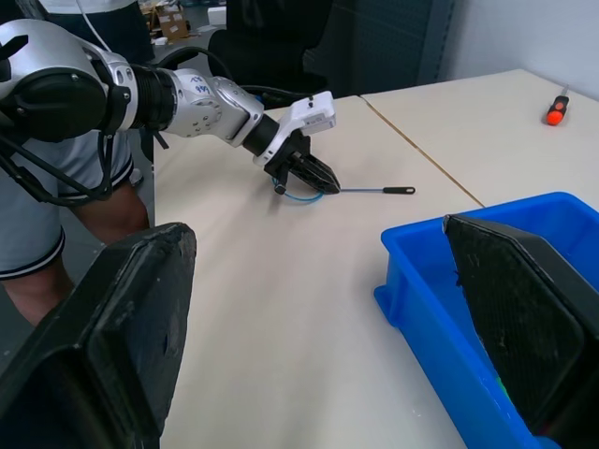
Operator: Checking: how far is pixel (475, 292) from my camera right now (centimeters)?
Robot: 8.5 cm.
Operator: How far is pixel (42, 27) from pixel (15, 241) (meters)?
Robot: 0.428 m.
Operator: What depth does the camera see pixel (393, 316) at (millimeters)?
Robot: 328 mm.
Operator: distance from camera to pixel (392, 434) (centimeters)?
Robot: 27.1 cm.
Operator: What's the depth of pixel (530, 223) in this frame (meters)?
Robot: 0.330 m.
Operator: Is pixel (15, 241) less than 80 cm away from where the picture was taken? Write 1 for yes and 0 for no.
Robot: 1
